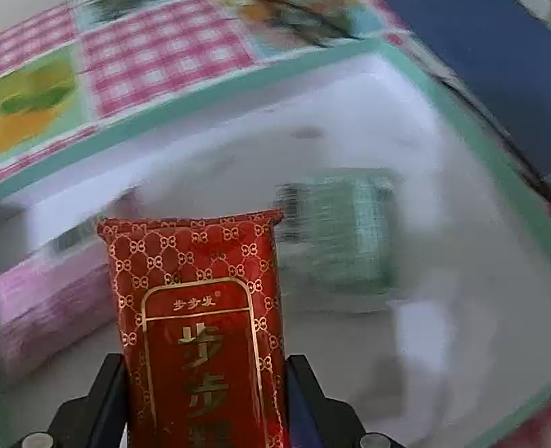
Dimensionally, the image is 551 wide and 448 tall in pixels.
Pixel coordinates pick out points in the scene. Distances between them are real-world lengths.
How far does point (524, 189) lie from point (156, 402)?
0.207m

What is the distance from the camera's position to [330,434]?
7.9cm

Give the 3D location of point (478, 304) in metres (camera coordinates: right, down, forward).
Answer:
(0.106, 0.039, 0.194)

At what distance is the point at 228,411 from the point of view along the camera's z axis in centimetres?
10.1

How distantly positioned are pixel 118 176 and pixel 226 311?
160 mm

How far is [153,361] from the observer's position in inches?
4.02

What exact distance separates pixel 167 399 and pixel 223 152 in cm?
17.0

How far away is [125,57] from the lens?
0.295 metres

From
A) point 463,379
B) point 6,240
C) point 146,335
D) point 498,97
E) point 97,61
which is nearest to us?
point 146,335

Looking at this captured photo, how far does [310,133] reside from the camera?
0.250 metres

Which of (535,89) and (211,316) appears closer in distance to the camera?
(211,316)

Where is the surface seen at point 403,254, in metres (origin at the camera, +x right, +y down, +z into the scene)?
(0.067, 0.015, 0.209)

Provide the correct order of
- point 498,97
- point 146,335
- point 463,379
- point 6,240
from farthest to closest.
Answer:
1. point 498,97
2. point 6,240
3. point 463,379
4. point 146,335

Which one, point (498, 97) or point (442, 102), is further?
point (498, 97)

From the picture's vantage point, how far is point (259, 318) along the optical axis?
112 mm

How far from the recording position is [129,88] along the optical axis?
277 mm

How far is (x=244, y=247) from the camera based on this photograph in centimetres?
11.9

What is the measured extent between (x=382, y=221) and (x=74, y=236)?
0.143m

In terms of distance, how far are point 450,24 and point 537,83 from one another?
0.298ft

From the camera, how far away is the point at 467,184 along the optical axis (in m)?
0.229

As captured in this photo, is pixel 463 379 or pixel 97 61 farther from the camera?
pixel 97 61

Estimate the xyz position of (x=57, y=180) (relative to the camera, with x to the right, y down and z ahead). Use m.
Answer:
(-0.131, -0.028, 0.228)

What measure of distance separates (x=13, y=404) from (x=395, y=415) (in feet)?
0.607
